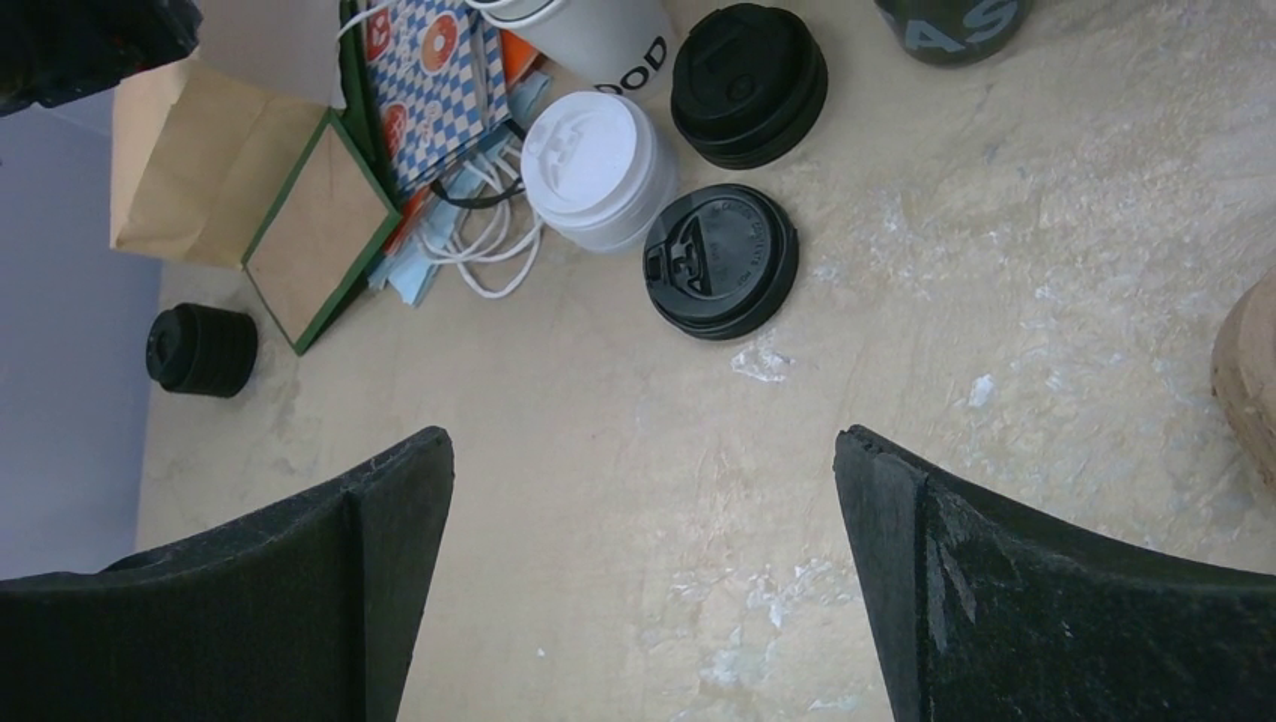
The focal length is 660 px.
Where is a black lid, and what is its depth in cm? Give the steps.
Position in the image: (720, 256)
Edges: (721, 185), (721, 339)
Size in the image = 339 - 185 = 154 px
Physical size ≈ 8.7 cm
Depth = focal length * physical size / size in the image = 660 * 8.7 / 154 = 37.3 cm
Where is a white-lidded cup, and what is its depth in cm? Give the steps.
Position in the image: (599, 158)
Edges: (556, 229), (639, 109)
Size in the image = sqrt((639 - 556)^2 + (229 - 109)^2) = 146 px
Physical size ≈ 8.6 cm
Depth = focal length * physical size / size in the image = 660 * 8.6 / 146 = 38.9 cm
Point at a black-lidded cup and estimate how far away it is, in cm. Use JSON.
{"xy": [950, 30], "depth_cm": 29.5}
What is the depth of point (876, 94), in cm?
35.3
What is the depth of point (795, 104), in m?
0.349
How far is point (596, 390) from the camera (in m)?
0.419
